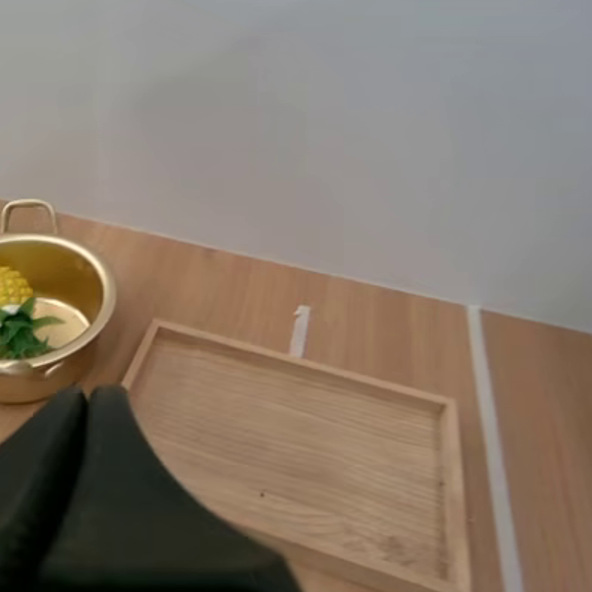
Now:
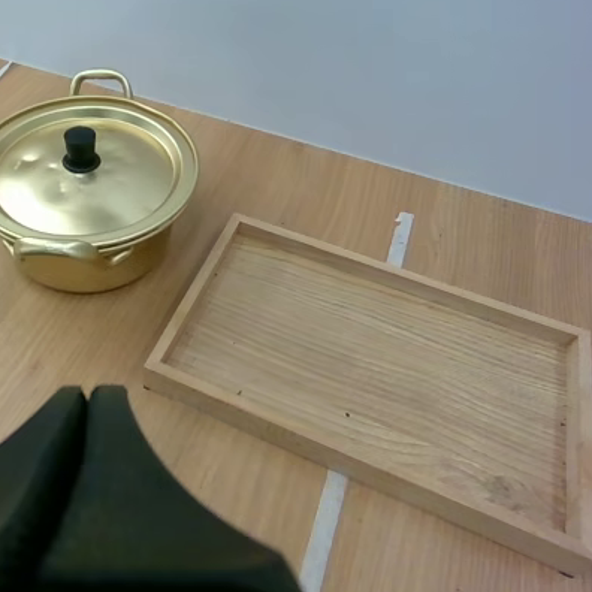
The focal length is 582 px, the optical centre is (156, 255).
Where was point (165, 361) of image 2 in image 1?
hidden
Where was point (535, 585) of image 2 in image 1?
out of view
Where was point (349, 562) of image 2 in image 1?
out of view
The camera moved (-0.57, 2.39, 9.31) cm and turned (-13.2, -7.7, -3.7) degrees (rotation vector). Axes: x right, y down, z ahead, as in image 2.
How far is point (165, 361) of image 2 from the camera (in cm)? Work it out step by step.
Match in image 1: hidden, so can't triangulate
Estimated depth ≈ 38.7 cm
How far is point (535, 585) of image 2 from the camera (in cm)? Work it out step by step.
Match in image 1: out of view, so can't triangulate
Estimated depth ≈ 30.7 cm
